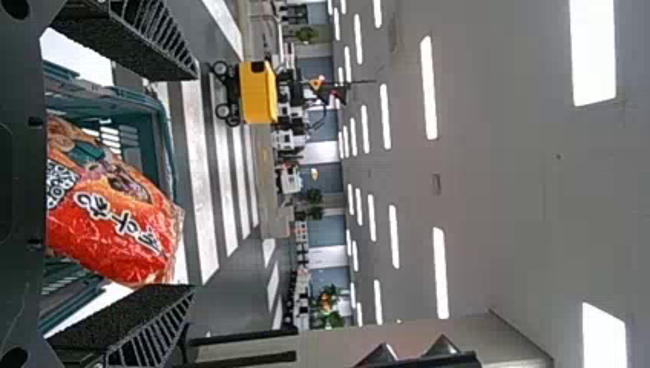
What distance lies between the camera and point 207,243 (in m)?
3.343

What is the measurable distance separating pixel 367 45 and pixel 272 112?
453.0 centimetres

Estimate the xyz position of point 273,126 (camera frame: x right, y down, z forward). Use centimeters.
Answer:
(-141.2, -153.7, 912.0)

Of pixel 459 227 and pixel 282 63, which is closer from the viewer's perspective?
pixel 459 227

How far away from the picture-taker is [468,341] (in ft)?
8.627

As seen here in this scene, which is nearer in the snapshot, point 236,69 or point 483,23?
point 483,23

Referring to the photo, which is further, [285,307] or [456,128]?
[285,307]

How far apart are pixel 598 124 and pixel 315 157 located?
38.070 ft

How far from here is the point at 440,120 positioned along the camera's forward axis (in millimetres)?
3931

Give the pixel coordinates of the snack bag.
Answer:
[115,210]

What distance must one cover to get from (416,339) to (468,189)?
1569 millimetres

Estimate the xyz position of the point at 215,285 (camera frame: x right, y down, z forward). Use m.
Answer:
(-1.145, 1.081, 3.458)

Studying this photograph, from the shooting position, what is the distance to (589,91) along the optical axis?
1841 mm

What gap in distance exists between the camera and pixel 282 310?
8.778 meters

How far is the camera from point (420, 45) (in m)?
4.364

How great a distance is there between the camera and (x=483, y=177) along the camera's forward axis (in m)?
3.067

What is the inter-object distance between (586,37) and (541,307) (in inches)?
71.41

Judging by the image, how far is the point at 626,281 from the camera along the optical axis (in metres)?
1.720
